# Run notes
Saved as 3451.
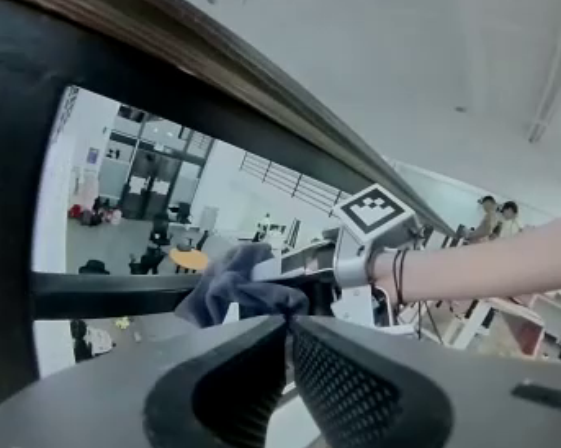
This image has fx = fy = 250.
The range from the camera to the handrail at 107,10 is 98 mm.
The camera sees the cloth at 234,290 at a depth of 277 mm.
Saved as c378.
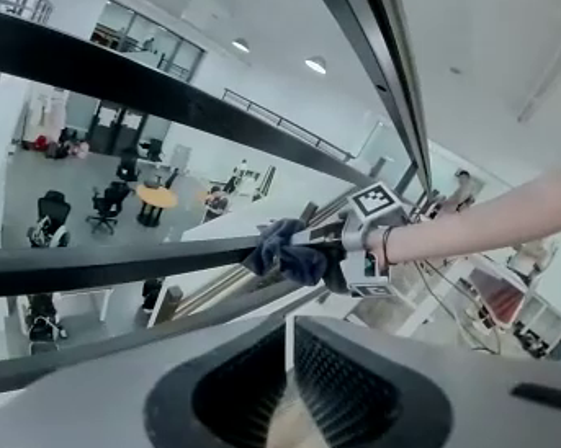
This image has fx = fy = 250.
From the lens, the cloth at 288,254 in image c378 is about 412 mm away.
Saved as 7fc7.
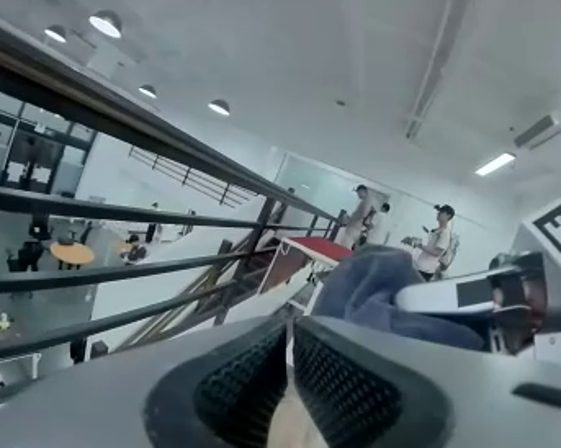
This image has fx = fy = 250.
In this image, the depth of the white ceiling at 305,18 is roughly 2951 mm.
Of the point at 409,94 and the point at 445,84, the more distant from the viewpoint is the point at 409,94.
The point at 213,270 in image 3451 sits 304 mm from the camera.
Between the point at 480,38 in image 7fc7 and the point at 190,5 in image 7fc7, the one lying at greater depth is the point at 190,5 in image 7fc7.
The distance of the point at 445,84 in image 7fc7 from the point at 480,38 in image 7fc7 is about 1097 mm.
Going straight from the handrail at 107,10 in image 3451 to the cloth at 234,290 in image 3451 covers 273 mm.
